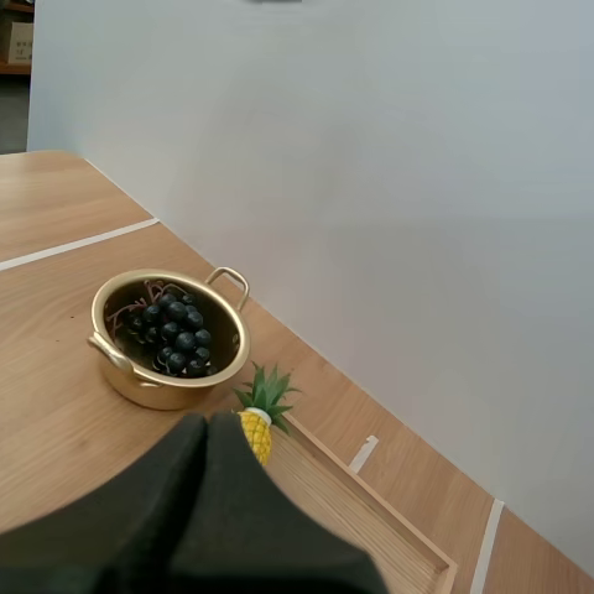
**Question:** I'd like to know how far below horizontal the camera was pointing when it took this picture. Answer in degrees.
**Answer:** 33°.

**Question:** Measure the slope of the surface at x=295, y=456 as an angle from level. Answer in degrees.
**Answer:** 2°.

